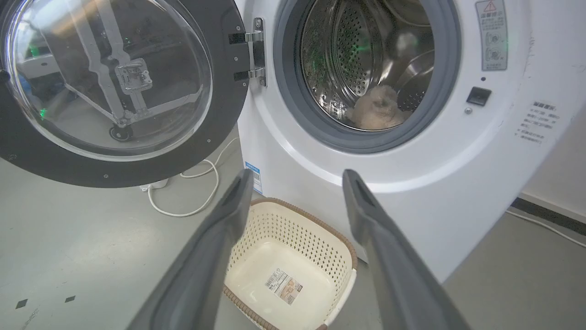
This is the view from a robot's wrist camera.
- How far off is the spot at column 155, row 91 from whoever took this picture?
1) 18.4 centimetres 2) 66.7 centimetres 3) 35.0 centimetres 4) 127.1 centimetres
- 3) 35.0 centimetres
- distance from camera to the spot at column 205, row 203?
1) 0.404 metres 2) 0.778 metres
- 2) 0.778 metres
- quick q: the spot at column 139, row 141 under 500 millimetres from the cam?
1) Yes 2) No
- 1) Yes
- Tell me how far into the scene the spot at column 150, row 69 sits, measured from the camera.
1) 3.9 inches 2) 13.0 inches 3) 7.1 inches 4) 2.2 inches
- 2) 13.0 inches
